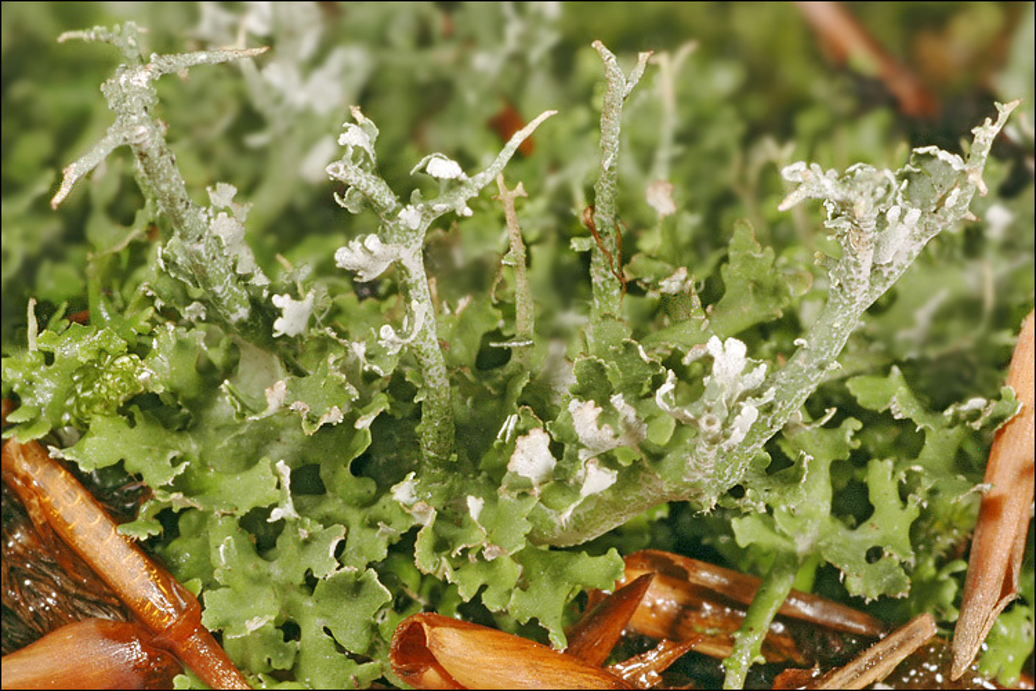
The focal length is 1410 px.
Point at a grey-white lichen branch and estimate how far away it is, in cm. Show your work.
Pixel: (779, 395)
Edges: (560, 545), (1015, 101)
Apparent size = √((1015 - 560)² + (545 - 101)²) = 636 px
Real size ≈ 1.8 cm
Distance = focal length × real size / apparent size = 1410 × 1.8 / 636 = 4.0 cm
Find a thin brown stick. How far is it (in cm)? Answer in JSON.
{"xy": [607, 253], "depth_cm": 4.8}
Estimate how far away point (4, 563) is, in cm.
4.7
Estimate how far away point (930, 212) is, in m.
0.040
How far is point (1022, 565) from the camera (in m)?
0.050
